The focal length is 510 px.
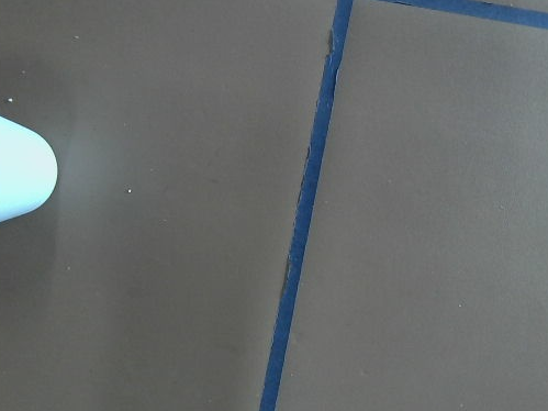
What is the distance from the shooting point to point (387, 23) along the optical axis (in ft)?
1.048

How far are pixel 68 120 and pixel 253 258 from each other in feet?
0.497

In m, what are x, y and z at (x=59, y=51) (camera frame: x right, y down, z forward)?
(-0.140, -0.102, 0.339)

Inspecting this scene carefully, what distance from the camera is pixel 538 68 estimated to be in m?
0.312

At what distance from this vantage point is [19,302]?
34.7 centimetres

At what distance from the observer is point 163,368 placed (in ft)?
1.118

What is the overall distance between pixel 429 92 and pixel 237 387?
0.748ft

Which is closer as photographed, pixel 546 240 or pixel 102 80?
pixel 546 240

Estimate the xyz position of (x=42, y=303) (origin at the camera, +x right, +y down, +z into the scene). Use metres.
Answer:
(-0.153, 0.065, 0.346)

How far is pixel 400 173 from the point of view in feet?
1.058

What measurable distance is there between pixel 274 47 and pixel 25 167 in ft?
0.540

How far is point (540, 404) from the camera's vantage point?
320 millimetres

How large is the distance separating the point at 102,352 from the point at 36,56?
19.9 cm

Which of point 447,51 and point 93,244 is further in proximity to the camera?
point 93,244

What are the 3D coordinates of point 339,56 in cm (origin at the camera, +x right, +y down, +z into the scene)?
(4.2, -9.6, 32.3)

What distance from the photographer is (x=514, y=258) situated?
0.318 meters

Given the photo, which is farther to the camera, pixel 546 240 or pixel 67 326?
pixel 67 326

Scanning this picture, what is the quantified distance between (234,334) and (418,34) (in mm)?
228

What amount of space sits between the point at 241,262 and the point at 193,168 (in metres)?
0.068

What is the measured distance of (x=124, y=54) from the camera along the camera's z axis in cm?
33.5

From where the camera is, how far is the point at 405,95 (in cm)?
32.0
